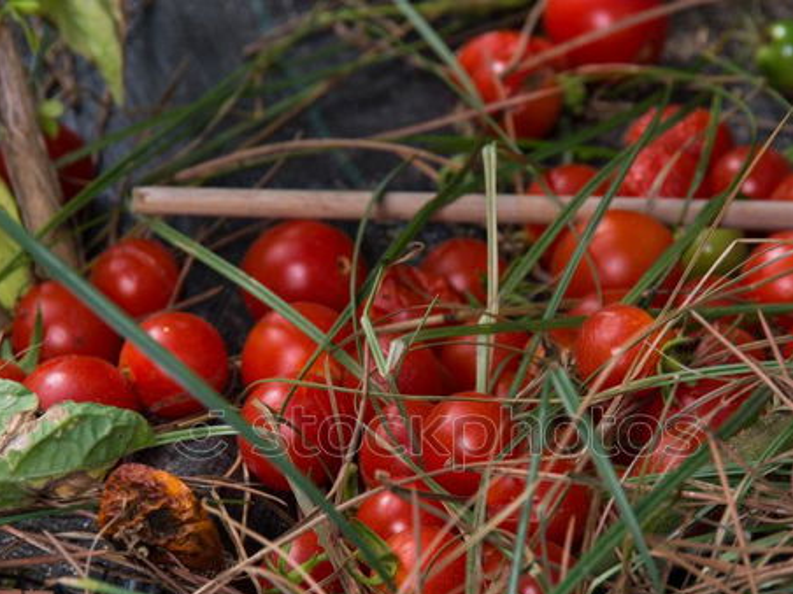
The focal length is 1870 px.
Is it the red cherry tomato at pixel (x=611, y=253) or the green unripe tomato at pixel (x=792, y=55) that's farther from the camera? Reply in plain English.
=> From the camera's viewpoint, the farther of the red cherry tomato at pixel (x=611, y=253) and the green unripe tomato at pixel (x=792, y=55) is the green unripe tomato.
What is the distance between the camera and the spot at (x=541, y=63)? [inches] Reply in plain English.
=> The spot at (x=541, y=63) lies at roughly 20.5 inches from the camera.
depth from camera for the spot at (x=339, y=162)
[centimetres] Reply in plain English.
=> From the viewpoint of this photo, the spot at (x=339, y=162) is 51.4 centimetres away.
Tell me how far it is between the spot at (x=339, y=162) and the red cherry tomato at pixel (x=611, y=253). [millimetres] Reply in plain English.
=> The straight-line distance between the spot at (x=339, y=162) and the red cherry tomato at pixel (x=611, y=253) is 97 millimetres.
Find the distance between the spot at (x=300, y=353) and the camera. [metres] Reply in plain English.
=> The depth of the spot at (x=300, y=353) is 0.425 metres.
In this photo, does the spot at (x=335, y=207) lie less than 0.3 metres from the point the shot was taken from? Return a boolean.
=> false
